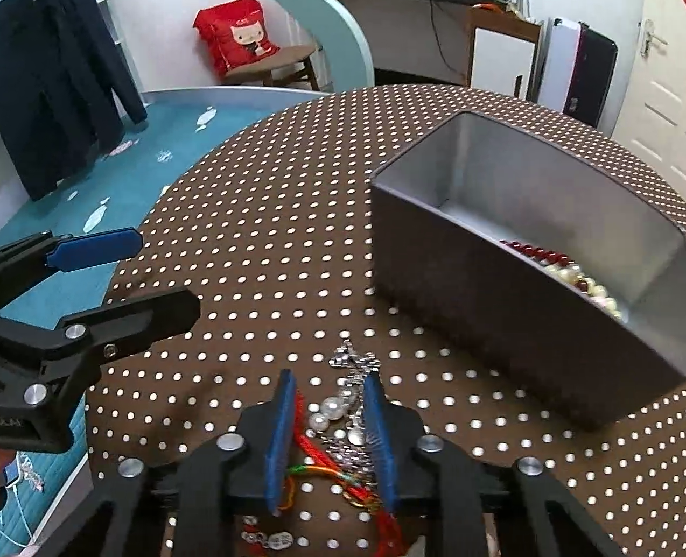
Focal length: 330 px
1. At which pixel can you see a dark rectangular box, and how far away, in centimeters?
(533,292), 9.5 centimetres
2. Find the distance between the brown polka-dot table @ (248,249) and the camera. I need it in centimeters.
19.5
